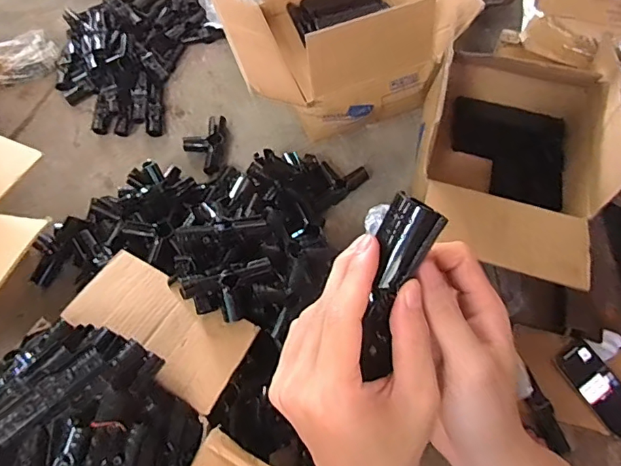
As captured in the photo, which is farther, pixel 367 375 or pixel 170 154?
pixel 170 154

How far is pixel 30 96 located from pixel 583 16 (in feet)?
3.773

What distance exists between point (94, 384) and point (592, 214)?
780mm

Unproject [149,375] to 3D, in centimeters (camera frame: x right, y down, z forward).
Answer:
(-20.4, 17.9, 64.3)

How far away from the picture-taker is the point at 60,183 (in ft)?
3.277

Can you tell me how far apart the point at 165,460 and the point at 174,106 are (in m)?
0.738

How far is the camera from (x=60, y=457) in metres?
0.568

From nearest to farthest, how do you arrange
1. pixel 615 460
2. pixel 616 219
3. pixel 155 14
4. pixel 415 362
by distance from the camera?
pixel 415 362 → pixel 615 460 → pixel 616 219 → pixel 155 14

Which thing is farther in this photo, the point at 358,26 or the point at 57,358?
the point at 358,26

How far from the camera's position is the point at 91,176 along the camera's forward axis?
1005mm

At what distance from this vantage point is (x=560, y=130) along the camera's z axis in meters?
0.996

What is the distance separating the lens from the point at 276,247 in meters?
0.773

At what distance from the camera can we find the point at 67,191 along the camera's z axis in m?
0.987

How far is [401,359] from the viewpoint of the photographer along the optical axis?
0.278 m

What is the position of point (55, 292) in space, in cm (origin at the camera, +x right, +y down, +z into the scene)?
(-44.4, 10.1, 87.3)

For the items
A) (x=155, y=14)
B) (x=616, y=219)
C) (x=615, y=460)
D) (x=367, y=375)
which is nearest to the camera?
(x=367, y=375)

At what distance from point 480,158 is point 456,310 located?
784 millimetres

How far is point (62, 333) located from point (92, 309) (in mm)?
58

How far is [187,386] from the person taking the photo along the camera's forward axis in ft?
2.233

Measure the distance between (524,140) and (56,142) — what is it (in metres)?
0.995

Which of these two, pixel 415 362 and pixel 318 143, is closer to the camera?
pixel 415 362

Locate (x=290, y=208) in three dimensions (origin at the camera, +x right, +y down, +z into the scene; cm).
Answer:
(-3.7, -4.7, 91.9)

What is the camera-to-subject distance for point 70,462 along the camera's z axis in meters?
0.569
